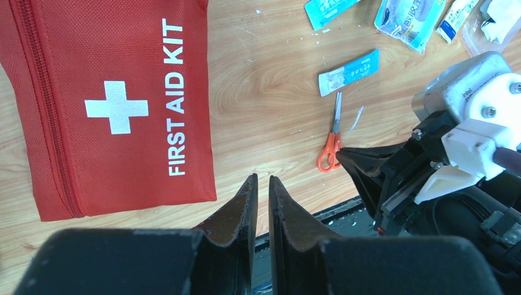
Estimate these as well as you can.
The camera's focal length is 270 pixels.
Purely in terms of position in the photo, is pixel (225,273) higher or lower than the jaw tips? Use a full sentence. Pixel (225,273) is lower in the photo.
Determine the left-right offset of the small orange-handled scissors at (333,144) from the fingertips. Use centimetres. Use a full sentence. Seen from the wrist camera, the small orange-handled scissors at (333,144) is offset from the fingertips by 7.9 cm to the right.
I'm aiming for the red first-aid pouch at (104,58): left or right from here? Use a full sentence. Relative to my fingers, the red first-aid pouch at (104,58) is on my left.
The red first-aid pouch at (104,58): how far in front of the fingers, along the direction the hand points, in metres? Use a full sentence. Moving straight along its axis, the tool tip reaches the level of the red first-aid pouch at (104,58) after 0.062 m.
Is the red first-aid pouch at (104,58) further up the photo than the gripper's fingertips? Yes.
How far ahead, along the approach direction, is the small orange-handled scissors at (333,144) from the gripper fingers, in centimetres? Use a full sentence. In the gripper's forward direction, the gap from the tips to the small orange-handled scissors at (333,144) measures 11.7 cm.
